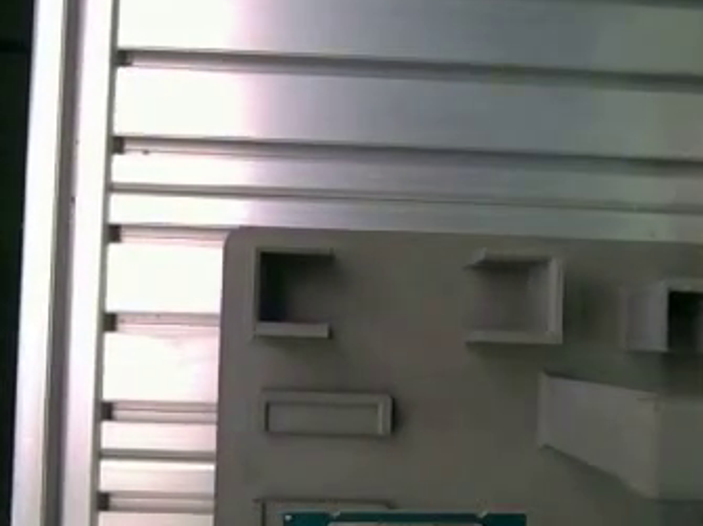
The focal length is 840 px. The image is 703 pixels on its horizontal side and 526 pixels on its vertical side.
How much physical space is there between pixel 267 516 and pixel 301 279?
0.340 feet

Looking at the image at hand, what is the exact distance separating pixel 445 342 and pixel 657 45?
0.17 m

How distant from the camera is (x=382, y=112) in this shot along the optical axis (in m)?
0.38

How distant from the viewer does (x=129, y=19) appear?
0.38m

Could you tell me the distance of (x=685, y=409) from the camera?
23.0 centimetres

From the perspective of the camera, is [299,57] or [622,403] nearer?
[622,403]

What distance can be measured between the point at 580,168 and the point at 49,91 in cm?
24.4

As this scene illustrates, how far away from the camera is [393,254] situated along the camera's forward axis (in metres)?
0.37

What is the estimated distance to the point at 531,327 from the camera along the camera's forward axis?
0.36m

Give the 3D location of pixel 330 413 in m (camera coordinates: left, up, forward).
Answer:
(0.009, -0.065, 0.355)

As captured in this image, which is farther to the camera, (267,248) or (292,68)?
(292,68)

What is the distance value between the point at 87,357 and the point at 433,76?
20.2 cm

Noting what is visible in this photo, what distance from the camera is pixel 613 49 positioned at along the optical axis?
390 mm

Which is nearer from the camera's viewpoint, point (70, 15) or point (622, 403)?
point (622, 403)

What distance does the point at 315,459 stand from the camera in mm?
362

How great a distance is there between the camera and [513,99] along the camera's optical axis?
15.21 inches

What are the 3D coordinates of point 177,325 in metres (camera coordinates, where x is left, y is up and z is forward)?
(0.078, -0.028, 0.374)

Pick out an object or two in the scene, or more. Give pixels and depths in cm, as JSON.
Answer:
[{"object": "slatted table", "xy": [483, 24], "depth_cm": 38.9}]
